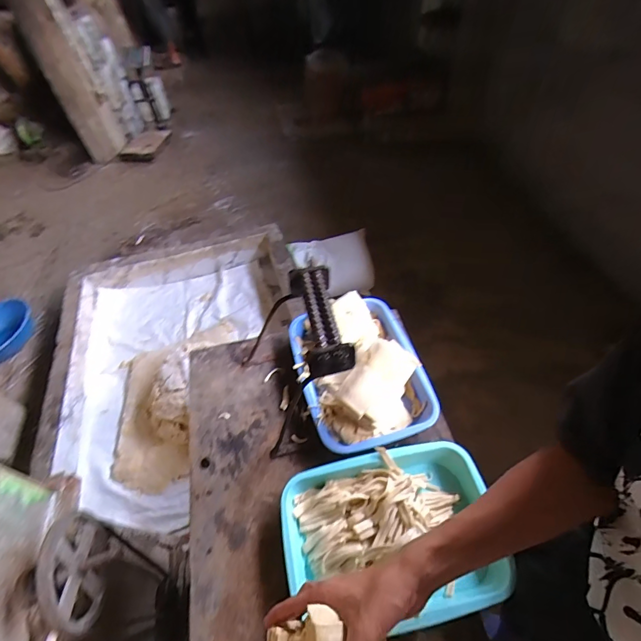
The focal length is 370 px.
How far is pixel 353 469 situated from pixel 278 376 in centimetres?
24.6

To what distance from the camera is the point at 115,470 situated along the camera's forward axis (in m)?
1.494

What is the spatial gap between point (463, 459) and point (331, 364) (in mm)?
300

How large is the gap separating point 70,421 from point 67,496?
2.693 feet

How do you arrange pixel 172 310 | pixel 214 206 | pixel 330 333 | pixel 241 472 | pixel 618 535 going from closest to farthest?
pixel 618 535, pixel 330 333, pixel 241 472, pixel 172 310, pixel 214 206

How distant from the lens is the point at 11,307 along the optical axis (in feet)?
6.534

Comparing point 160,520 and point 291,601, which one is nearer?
point 291,601

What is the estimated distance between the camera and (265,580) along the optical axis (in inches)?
22.27

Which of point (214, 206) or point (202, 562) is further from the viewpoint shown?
point (214, 206)

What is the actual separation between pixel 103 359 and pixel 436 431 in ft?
5.768

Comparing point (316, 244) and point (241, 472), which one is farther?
point (316, 244)

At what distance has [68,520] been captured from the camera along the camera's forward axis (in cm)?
71.3

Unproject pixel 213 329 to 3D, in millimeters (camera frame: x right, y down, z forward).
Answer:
(-556, 45, 1941)

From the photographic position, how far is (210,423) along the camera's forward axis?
2.374 ft

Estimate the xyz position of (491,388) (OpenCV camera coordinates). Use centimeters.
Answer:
(80.7, 31.9, 176.5)

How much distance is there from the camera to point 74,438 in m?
1.495

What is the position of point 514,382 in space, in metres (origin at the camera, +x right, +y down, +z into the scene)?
(0.911, 0.292, 1.758)

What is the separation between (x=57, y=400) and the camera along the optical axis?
60.12 inches

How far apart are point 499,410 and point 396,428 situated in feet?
4.507

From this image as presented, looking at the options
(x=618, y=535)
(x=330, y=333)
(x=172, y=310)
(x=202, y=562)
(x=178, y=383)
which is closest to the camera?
(x=618, y=535)

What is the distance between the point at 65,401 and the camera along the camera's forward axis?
1522mm

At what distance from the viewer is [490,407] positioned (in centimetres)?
180.7

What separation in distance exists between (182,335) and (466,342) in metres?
1.443
